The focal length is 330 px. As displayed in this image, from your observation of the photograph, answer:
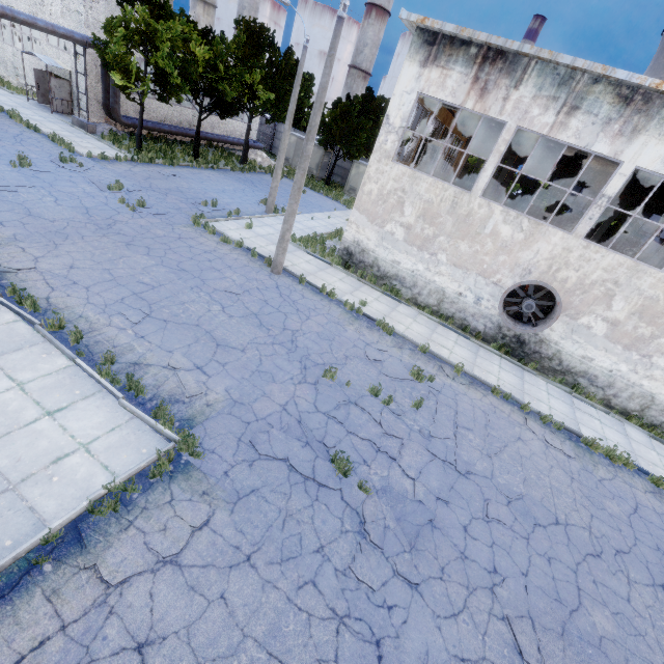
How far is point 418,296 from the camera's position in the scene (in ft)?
53.0

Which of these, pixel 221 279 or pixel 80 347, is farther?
pixel 221 279

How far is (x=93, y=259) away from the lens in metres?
10.7

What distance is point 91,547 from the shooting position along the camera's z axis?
474 cm

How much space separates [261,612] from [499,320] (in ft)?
45.6

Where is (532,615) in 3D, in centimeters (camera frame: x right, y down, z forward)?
(363, 513, 601)

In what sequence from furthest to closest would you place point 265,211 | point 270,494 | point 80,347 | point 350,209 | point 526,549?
1. point 350,209
2. point 265,211
3. point 80,347
4. point 526,549
5. point 270,494

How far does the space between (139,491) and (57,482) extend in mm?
1225

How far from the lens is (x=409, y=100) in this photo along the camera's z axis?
13.6 meters

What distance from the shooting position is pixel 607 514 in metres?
8.76

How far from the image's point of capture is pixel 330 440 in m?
7.72

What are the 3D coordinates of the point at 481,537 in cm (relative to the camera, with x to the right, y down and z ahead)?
(315, 433, 697)

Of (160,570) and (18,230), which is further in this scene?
(18,230)

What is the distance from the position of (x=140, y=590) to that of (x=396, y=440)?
5.82 metres

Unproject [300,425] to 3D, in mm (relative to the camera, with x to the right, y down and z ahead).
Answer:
(-749, 2223, 7859)

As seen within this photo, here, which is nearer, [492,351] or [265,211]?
[492,351]

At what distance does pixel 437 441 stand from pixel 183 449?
6.24 meters

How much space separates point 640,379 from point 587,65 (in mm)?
11382

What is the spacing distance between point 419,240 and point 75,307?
515 inches

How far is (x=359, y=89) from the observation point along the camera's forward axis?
76688mm

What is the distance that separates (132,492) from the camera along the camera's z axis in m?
5.55

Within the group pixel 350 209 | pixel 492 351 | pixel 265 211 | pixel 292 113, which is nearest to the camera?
pixel 492 351

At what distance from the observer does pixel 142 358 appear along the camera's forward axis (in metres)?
7.99
